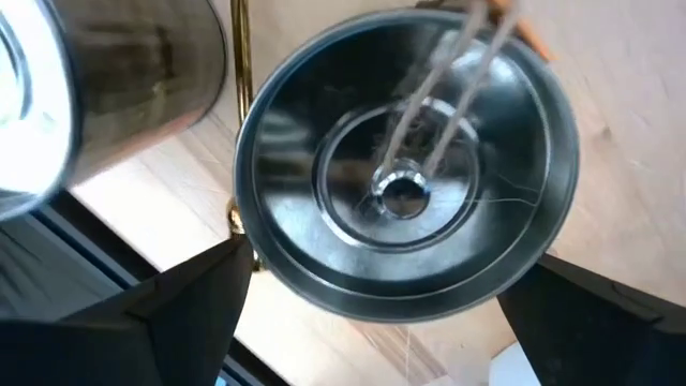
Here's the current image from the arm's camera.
Q: Find the distance between the spot at [38, 89] and the camera. (in cm) Digits only.
A: 7.2
Q: Of the spot at [573, 83] and the spot at [501, 228], which one is farther from the camera?
A: spot at [573, 83]
Q: For this image, determine the depth of the spot at [627, 65]. (in cm) Digits only.
A: 14.2
Q: Estimate, in the real 3D scene, the distance from the spot at [38, 89] to the spot at [627, 65]. (in cm) Digits only.
A: 19.6
Q: camera to the spot at [175, 369] distance pls
(in cm) Digits only.
A: 6.6
